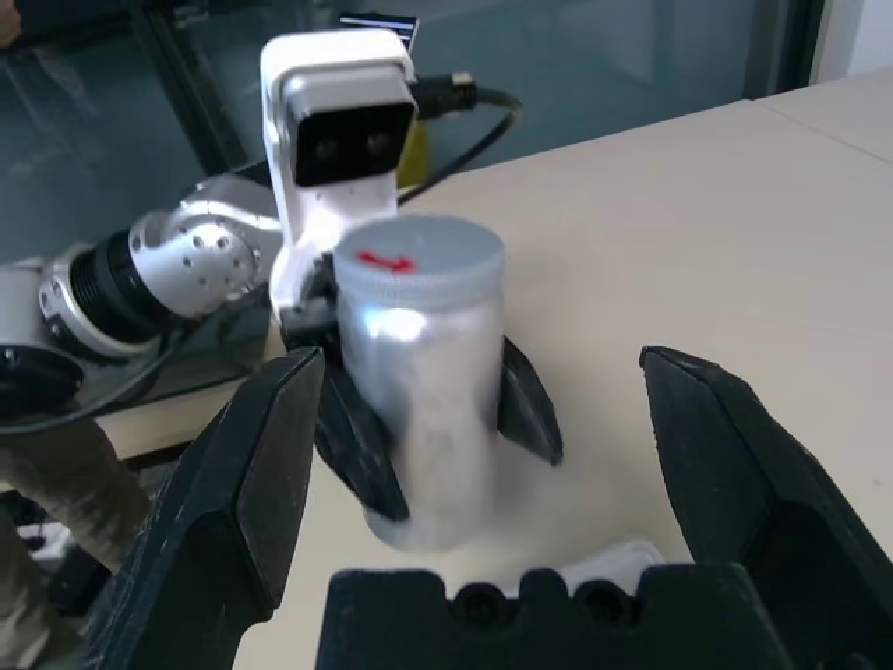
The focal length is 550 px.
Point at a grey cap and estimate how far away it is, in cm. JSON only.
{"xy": [416, 261], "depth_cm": 16.0}
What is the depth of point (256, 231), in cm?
27.6
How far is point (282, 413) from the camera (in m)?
0.100
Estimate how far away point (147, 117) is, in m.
1.076
